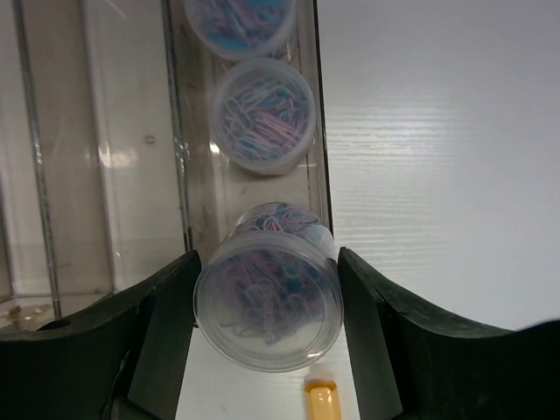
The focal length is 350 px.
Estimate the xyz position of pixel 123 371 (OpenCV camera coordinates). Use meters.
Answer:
(-0.035, 0.035, 0.076)

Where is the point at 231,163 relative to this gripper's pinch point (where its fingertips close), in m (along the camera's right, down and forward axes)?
(-0.030, -0.054, 0.093)

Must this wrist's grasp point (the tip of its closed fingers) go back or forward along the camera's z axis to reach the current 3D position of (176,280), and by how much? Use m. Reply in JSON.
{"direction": "back", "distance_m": 0.036}

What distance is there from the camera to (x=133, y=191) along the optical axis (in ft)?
0.794

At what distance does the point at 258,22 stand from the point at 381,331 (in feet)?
0.567

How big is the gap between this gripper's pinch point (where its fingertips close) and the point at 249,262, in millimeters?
9

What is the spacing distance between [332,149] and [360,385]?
0.537 ft

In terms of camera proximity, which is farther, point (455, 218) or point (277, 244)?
point (455, 218)

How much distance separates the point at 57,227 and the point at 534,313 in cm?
35.0

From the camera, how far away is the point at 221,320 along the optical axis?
14.2 centimetres

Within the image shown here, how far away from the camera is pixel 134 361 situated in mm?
81

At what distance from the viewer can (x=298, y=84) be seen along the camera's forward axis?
18.8cm

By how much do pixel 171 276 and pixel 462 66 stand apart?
0.235 meters

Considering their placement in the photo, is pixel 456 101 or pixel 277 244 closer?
pixel 277 244

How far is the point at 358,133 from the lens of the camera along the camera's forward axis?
0.239 m

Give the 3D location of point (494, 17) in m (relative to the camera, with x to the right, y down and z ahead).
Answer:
(0.144, -0.132, 0.231)

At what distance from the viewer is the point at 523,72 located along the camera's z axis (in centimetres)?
23.3

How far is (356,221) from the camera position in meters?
0.244

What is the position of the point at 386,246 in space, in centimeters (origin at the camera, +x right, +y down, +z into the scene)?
(7.4, 2.4, 24.5)

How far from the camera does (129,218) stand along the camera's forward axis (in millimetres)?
244

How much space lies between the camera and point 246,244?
15.1 cm

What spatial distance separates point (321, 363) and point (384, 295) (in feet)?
0.601

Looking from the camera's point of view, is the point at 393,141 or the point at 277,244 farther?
the point at 393,141

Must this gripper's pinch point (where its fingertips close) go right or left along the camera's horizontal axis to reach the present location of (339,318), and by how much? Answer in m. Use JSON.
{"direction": "right", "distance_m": 0.029}

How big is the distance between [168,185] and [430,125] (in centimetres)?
18.7
